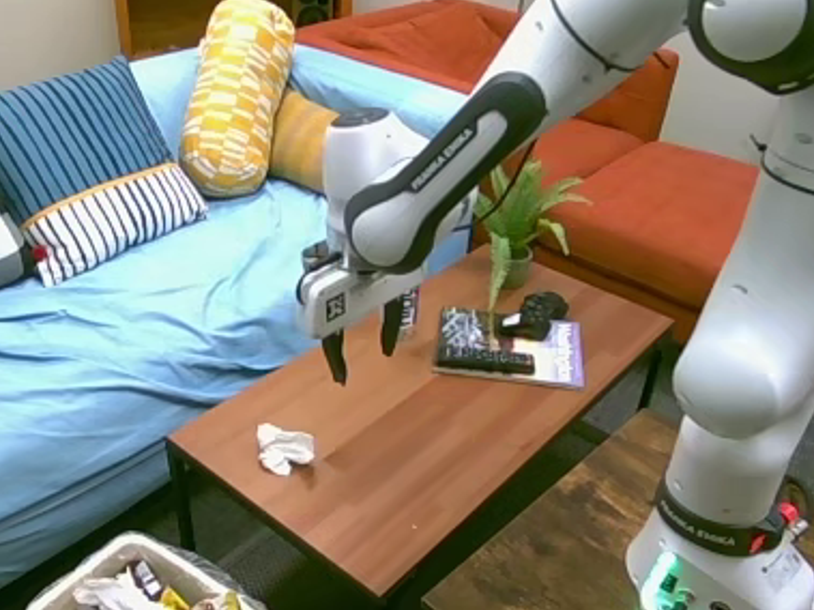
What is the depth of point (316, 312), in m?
1.008
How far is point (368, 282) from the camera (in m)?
1.056
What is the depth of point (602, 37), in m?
0.717
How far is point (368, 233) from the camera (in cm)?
86.2
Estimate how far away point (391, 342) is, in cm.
115.0
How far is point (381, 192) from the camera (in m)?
0.850
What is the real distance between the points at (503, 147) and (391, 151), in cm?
18.3
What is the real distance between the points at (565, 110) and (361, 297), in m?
0.368
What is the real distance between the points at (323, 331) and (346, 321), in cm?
3.9
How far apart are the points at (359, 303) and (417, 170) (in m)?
0.270
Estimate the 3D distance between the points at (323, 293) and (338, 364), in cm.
12.8
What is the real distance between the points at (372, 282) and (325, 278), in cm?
7.7
